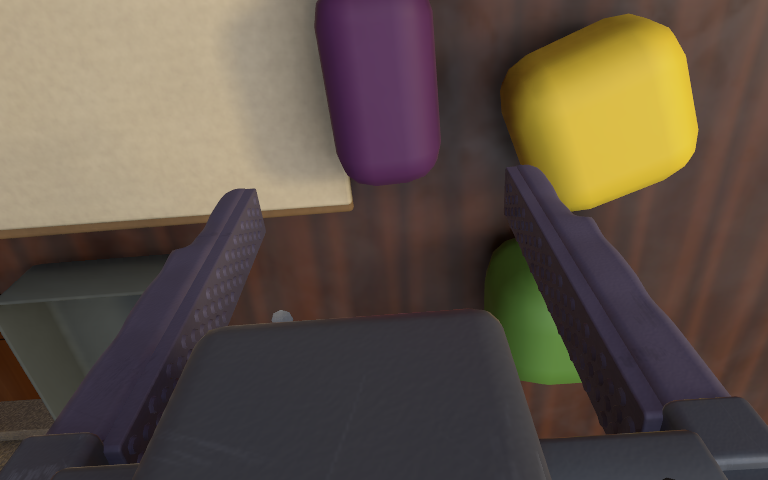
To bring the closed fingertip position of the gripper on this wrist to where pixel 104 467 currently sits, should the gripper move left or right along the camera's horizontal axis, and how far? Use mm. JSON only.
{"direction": "left", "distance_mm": 35}

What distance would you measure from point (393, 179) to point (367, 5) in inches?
3.52

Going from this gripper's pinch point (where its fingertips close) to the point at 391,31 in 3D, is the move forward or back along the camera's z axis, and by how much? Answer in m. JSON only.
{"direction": "forward", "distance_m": 0.068}

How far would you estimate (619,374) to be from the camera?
84 mm

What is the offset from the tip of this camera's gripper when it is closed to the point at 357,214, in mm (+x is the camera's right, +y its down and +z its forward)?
(-18, -5, 184)

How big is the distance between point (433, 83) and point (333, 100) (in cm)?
5.2

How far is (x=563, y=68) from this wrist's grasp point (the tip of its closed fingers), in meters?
0.138

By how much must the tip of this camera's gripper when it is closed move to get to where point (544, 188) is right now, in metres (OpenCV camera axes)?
(0.047, -0.001, -0.023)

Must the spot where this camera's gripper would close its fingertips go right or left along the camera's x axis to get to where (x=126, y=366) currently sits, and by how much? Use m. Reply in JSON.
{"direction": "left", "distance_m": 0.047}

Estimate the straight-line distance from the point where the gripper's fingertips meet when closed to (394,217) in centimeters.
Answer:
18.6

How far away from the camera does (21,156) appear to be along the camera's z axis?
322mm

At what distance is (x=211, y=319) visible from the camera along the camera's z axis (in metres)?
0.119

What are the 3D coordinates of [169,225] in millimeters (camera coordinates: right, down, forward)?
(-152, -10, 356)

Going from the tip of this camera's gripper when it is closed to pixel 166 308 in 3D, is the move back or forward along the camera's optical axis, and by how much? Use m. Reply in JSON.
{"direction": "back", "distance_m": 0.059}

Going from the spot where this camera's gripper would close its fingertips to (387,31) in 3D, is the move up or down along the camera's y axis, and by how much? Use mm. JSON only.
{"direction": "up", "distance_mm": 85}

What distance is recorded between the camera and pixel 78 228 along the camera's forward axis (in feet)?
1.165

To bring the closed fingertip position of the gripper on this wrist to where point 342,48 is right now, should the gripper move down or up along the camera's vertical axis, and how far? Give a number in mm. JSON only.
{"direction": "up", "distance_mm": 79}

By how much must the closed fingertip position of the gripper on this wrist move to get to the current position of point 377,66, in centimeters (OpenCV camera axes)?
(-0.2, -7.1, 7.6)

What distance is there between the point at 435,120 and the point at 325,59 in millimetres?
65

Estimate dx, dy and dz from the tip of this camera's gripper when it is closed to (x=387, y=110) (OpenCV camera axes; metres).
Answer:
(0.003, -0.052, 0.087)
